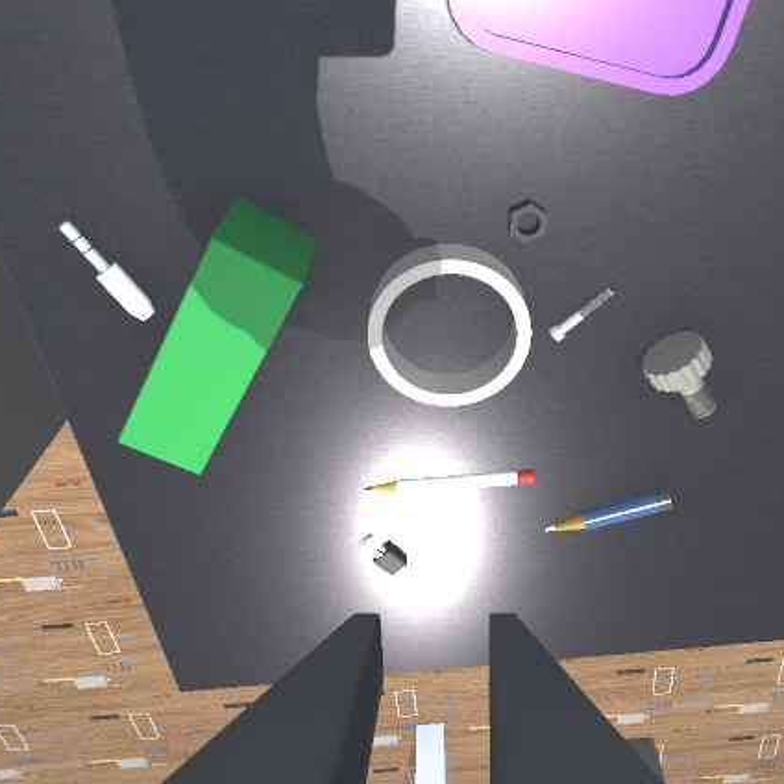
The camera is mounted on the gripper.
Say whether I should move up or down, in my camera's view, to point at the bolt at 579,315. Answer in JSON.

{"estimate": "up"}

What tool-frame translation puts the tip on the nut in centimetres? Answer in JSON. Use signs: + is right and down and forward.

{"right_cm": 3.6, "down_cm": -6.3, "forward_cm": 28.0}

Which way is the bolt at 681,370 from the gripper, left or right? Answer in JSON.

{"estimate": "right"}

Camera view: the marker at 616,511 left or right of the gripper? Answer in JSON.

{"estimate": "right"}

Horizontal and vertical move so the jaws point at the plug at 111,276 in centimetres? Answer in JSON. Count right and down as positive.

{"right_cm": -18.9, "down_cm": -4.1}

Distance between end-effector fingertips and the roll of tape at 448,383 in centimetres? Answer in JSON.

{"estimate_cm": 29.6}

